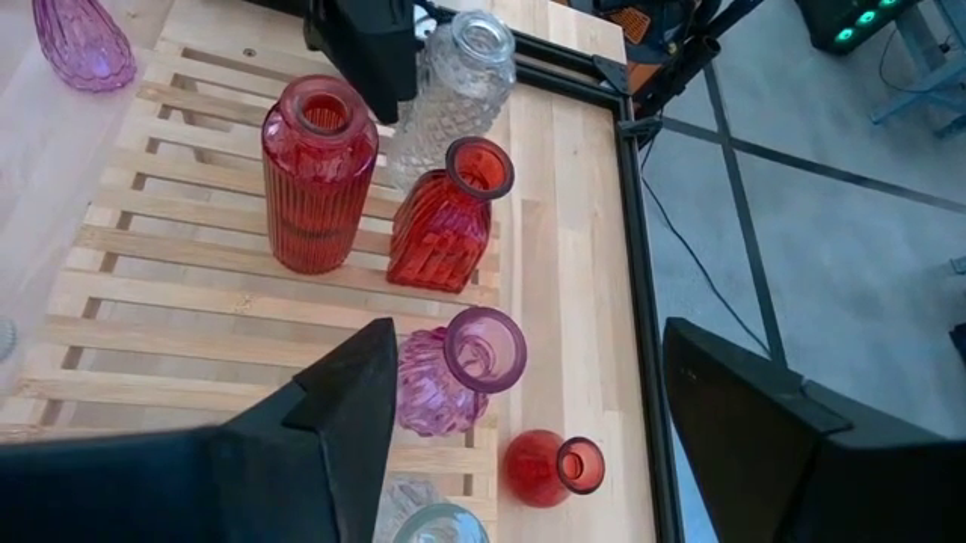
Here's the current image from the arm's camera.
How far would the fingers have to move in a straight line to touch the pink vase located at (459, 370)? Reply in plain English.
That's about 9.7 centimeters.
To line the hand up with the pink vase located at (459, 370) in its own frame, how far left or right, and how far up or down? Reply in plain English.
Move the gripper 2.0 centimeters left and 5.4 centimeters down.
